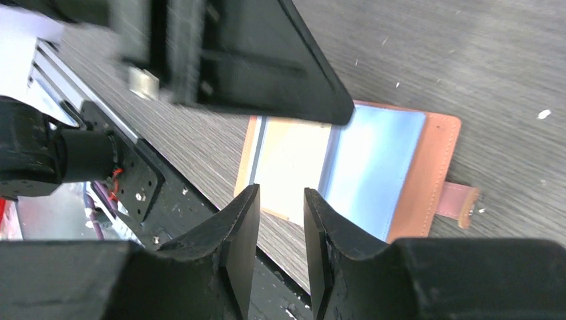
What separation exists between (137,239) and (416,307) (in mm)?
377

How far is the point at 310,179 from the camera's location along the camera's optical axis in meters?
0.219

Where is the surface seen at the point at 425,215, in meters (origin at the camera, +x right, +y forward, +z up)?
(0.089, 0.181, -0.034)

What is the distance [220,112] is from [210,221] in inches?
1.96

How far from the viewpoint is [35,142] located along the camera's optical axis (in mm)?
272

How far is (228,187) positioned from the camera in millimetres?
277

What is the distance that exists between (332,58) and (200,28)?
13.2cm

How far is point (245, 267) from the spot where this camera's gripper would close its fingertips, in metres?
0.046

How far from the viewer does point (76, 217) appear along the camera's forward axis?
1.415 ft

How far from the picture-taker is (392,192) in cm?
18.9

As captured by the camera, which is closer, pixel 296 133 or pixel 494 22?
pixel 494 22

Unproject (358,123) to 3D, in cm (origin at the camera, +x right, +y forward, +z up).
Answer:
(5.1, 20.0, 2.6)

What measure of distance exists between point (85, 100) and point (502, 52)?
47.2cm

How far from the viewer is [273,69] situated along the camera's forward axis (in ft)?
0.422

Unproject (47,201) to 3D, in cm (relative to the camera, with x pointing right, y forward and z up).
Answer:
(-39.9, 48.1, -6.8)

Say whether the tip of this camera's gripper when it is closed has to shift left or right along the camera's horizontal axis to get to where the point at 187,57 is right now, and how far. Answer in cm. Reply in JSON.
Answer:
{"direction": "left", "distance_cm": 3.5}

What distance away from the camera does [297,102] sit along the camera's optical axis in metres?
0.136

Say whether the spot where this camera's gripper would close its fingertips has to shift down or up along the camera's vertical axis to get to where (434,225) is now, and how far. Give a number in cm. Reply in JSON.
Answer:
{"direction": "down", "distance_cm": 2.4}

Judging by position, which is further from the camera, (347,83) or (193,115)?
(193,115)

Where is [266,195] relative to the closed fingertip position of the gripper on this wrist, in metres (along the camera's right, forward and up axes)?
(-0.012, 0.094, -0.012)

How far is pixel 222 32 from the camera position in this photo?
120 mm

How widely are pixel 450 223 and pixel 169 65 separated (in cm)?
18.1

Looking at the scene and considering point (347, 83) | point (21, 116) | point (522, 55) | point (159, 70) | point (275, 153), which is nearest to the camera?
point (159, 70)

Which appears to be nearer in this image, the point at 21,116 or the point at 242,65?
the point at 242,65

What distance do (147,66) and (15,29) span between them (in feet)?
1.853

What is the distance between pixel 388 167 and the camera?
18.9 cm

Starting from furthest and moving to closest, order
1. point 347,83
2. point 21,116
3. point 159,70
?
point 21,116, point 347,83, point 159,70
